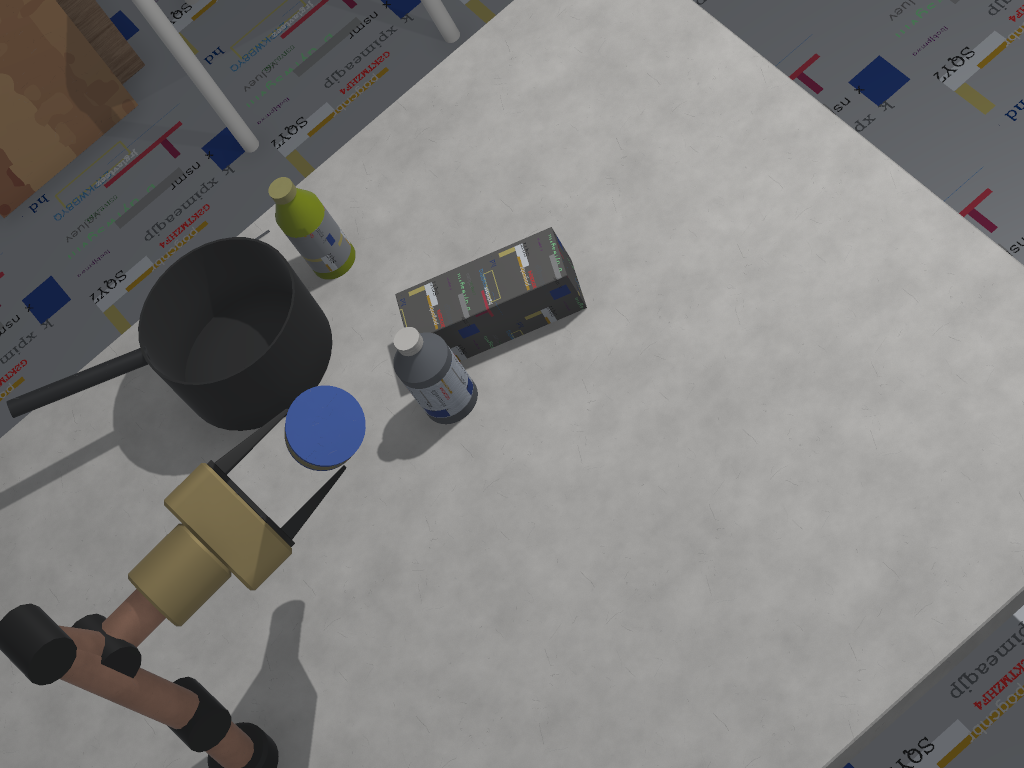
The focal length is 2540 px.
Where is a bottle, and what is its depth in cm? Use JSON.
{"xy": [324, 428], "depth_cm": 240.2}
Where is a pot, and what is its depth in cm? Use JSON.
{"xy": [220, 337], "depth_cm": 306.6}
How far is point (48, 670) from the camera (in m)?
2.411
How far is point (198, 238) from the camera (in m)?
4.163
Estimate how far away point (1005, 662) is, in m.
3.300
